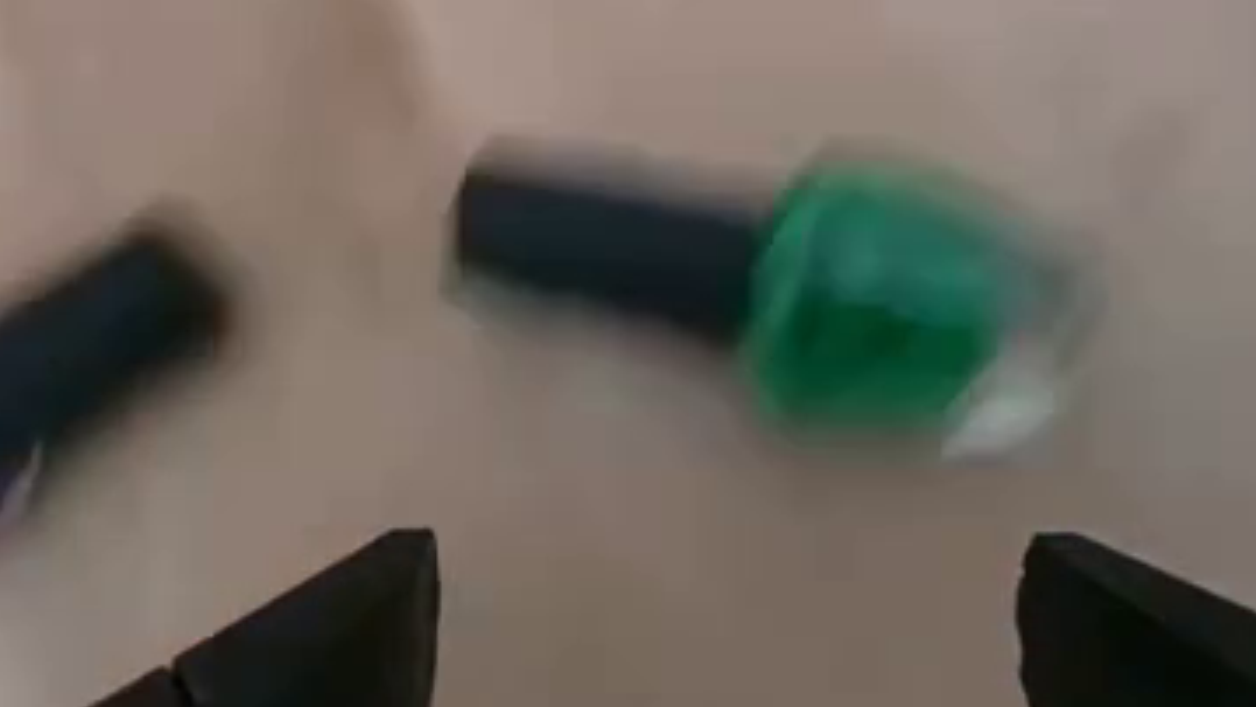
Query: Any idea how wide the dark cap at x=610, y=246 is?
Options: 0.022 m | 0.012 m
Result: 0.012 m
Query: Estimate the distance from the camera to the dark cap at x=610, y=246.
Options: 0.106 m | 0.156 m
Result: 0.106 m
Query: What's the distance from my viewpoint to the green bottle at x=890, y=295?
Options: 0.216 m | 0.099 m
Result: 0.099 m
